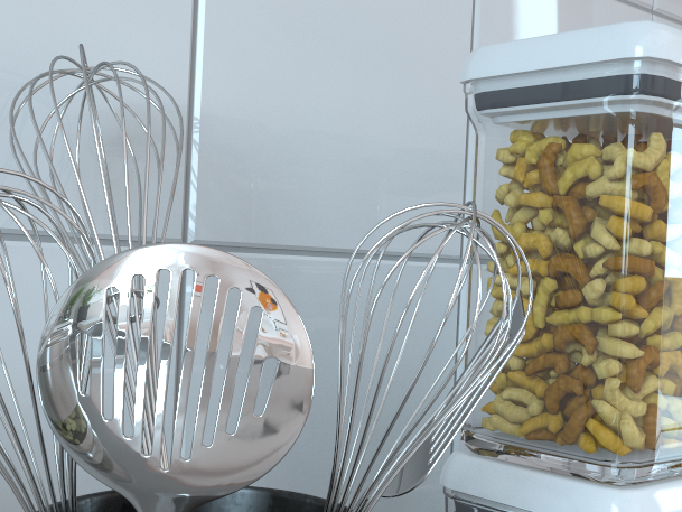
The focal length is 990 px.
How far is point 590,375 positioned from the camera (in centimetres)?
35

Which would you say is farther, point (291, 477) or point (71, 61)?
point (291, 477)

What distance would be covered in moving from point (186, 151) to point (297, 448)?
16 cm

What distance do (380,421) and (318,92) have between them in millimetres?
181

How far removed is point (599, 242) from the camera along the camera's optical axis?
1.14 feet

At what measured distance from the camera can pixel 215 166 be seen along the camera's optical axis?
1.55ft

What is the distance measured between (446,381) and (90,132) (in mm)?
255

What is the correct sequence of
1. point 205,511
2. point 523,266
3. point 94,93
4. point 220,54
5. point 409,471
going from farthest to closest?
1. point 220,54
2. point 94,93
3. point 523,266
4. point 205,511
5. point 409,471

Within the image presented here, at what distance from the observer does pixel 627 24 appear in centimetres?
34

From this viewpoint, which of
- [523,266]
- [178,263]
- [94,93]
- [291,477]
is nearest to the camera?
[178,263]

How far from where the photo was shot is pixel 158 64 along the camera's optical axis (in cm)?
45

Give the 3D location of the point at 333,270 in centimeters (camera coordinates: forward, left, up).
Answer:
(52, 0, -1)

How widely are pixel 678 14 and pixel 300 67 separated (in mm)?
358

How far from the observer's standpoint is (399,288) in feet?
1.81

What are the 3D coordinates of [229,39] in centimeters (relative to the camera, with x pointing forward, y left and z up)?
(48, 5, 10)

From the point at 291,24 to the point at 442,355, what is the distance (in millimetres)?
207

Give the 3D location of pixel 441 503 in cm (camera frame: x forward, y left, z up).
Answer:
(58, -6, -15)

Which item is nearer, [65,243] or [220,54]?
[65,243]

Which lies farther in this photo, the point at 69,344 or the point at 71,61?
the point at 71,61

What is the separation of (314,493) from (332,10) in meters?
0.25

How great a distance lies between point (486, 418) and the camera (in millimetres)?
386

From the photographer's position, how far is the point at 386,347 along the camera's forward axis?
55 cm

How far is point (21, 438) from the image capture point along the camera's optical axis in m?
0.42
